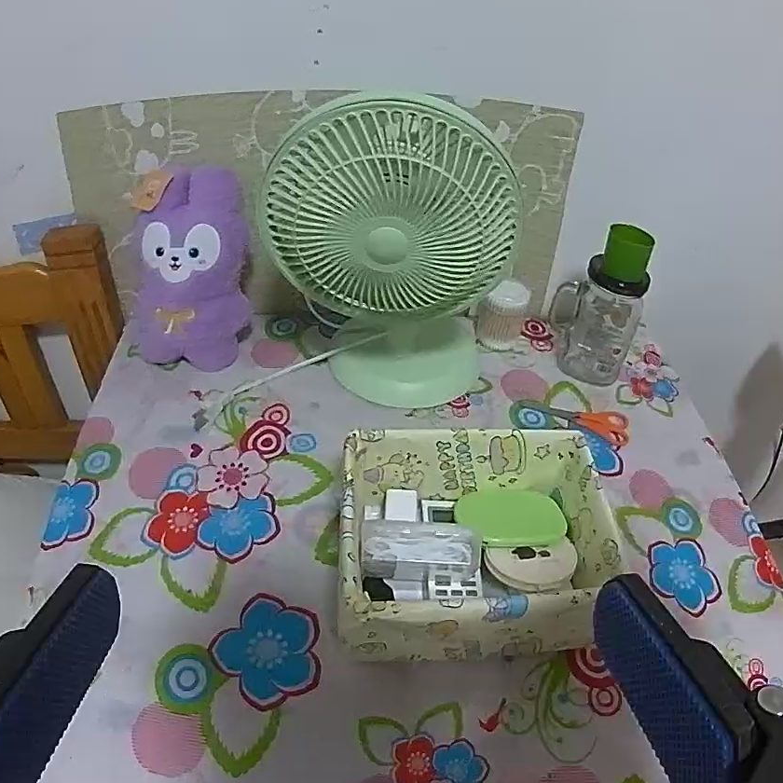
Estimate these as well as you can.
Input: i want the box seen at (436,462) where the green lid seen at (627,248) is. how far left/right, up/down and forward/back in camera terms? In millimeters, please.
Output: Right: 213 millimetres, up: 206 millimetres, forward: 65 millimetres
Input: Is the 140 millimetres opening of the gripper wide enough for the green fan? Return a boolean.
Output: False
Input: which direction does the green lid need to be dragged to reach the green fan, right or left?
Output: Left
